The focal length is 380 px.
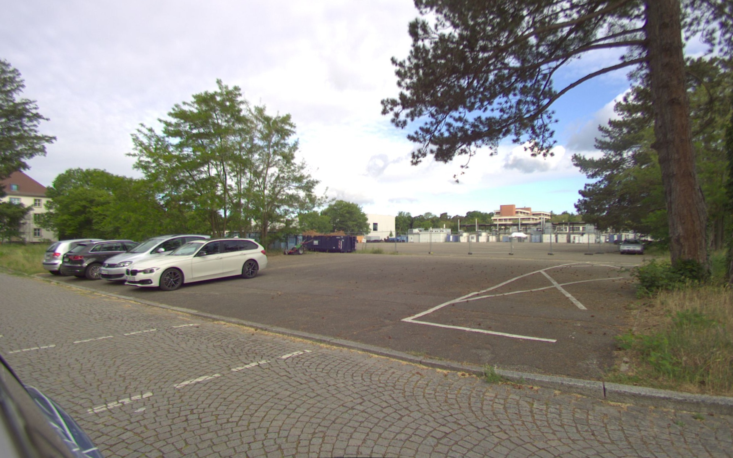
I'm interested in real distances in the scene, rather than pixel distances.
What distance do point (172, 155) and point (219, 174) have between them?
254 cm

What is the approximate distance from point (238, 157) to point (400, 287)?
13.8m

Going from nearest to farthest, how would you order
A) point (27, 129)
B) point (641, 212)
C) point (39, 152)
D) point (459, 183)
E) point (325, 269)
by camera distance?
1. point (459, 183)
2. point (325, 269)
3. point (641, 212)
4. point (39, 152)
5. point (27, 129)

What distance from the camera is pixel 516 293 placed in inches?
363

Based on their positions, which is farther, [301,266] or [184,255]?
[301,266]

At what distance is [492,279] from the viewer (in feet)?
39.2

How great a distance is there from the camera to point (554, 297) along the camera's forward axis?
27.9ft

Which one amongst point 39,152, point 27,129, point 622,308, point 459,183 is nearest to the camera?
point 622,308

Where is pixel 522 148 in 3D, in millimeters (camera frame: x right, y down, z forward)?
(6343, -3019, 14921)

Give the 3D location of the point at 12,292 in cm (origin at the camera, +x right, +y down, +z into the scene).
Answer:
(-1033, 186, 1129)

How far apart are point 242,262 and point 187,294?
107 inches

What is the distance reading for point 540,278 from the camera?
39.3 ft

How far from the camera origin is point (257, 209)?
894 inches

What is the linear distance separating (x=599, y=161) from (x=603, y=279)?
37042mm

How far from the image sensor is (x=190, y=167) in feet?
68.4

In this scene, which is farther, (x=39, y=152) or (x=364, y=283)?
(x=39, y=152)

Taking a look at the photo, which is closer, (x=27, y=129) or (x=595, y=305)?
(x=595, y=305)

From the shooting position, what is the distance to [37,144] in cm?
6109

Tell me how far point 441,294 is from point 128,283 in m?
8.91

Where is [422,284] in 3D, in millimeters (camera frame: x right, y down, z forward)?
(1822, 1628, 11177)

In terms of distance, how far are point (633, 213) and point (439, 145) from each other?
35619 millimetres

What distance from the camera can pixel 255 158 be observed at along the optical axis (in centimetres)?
2358

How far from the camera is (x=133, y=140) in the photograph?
68.6 feet
